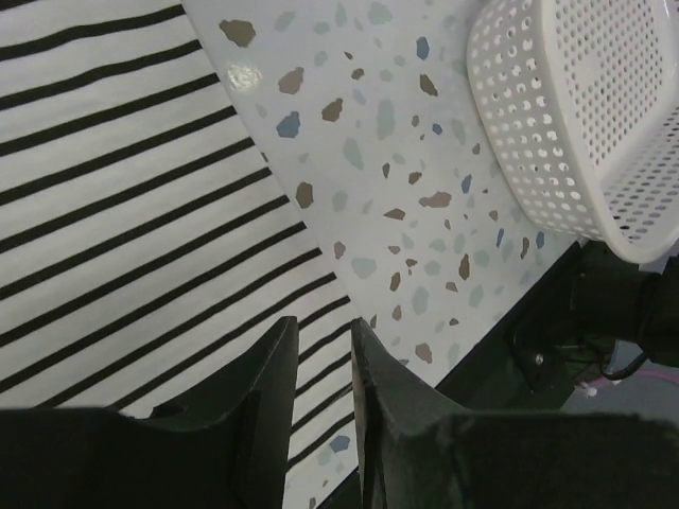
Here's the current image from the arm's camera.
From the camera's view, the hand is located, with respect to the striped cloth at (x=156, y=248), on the right.
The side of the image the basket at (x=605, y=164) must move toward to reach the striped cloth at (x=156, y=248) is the left.
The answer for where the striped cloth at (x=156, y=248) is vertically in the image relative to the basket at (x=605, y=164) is down.
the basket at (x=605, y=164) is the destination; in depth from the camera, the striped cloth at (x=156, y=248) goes farther
